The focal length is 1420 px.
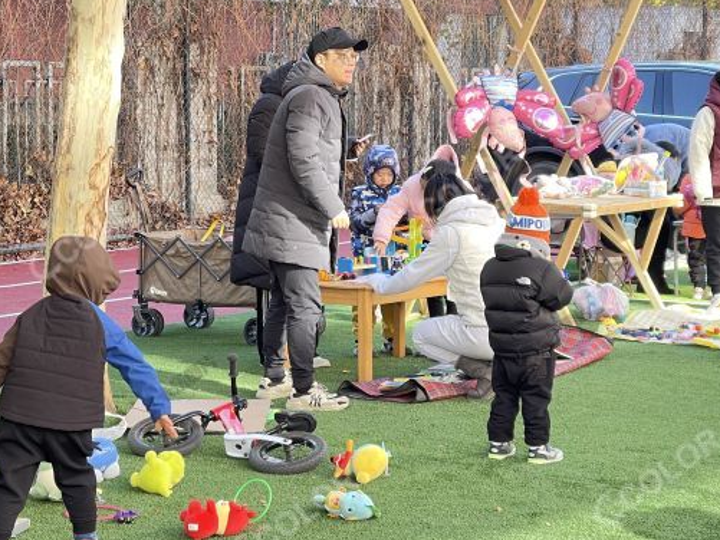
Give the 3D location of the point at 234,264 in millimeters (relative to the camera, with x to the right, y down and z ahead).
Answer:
(-760, -31, 8582)

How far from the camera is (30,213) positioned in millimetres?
14769

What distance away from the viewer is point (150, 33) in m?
15.4

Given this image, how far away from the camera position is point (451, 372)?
863 centimetres

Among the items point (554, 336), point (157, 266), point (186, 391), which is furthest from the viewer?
point (157, 266)

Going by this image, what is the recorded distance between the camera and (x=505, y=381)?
6860 millimetres

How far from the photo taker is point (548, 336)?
22.5 ft

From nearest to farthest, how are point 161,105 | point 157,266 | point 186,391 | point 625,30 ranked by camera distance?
point 186,391 → point 157,266 → point 625,30 → point 161,105

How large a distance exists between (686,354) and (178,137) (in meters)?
7.94

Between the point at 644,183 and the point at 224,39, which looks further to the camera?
the point at 224,39

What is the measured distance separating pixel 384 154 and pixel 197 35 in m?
6.18

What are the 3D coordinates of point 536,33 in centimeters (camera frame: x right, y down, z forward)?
(252, -338, 2027)

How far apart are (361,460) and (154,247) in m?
4.02

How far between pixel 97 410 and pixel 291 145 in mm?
2784

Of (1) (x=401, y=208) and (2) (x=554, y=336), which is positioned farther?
(1) (x=401, y=208)

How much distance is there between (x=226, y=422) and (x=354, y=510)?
1395 millimetres

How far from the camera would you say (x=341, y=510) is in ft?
19.2

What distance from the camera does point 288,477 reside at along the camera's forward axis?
6.53 metres

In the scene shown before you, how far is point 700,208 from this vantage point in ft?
36.8

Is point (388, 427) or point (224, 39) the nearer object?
point (388, 427)

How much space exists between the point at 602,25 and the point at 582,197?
11.3m

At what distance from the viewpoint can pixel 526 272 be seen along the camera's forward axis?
685cm

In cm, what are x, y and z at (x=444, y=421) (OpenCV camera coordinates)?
(45, 81, 761)
